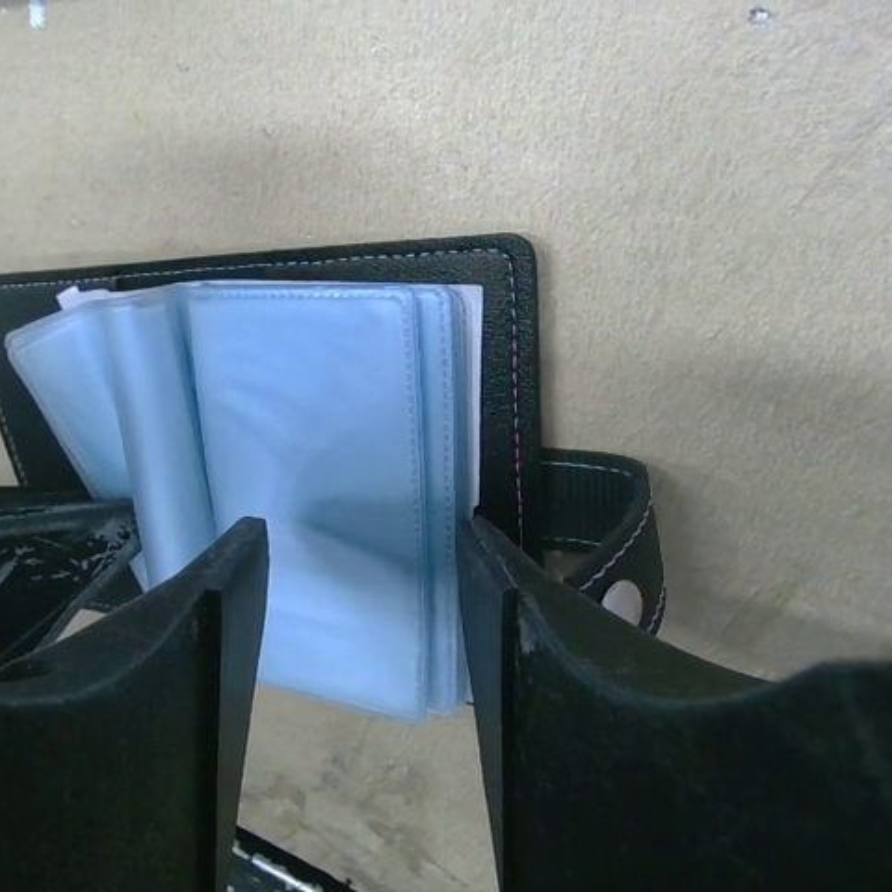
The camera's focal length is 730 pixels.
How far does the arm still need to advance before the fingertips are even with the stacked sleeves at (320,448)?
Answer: Around 15 millimetres forward.
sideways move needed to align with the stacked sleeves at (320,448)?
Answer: It comes to 9 millimetres to the left.
